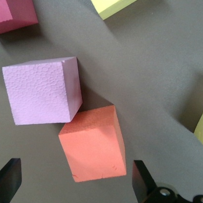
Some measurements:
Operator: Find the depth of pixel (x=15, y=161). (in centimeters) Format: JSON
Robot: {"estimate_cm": 14.0}
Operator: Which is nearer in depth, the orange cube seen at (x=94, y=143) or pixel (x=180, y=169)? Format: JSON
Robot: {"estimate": "orange cube seen at (x=94, y=143)"}
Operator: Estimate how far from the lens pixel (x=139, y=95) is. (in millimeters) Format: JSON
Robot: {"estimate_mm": 237}
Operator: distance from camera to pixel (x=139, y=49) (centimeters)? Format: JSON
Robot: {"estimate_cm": 21.9}
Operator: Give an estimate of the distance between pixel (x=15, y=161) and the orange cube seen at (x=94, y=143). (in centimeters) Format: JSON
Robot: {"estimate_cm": 8.0}
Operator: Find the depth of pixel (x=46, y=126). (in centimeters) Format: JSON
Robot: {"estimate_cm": 26.1}
